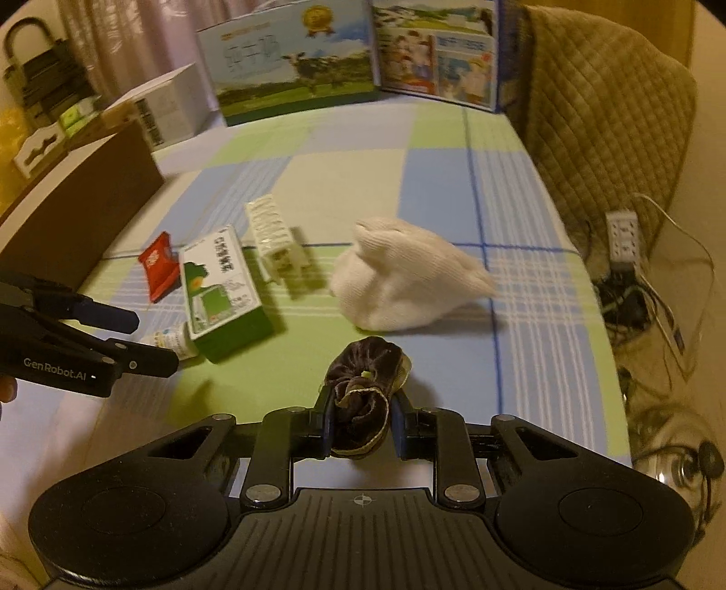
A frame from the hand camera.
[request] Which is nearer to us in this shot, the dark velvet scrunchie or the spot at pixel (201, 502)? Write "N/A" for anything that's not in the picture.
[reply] That would be the spot at pixel (201, 502).
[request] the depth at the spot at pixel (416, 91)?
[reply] 46.4 cm or so.
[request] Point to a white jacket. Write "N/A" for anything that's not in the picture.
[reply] N/A
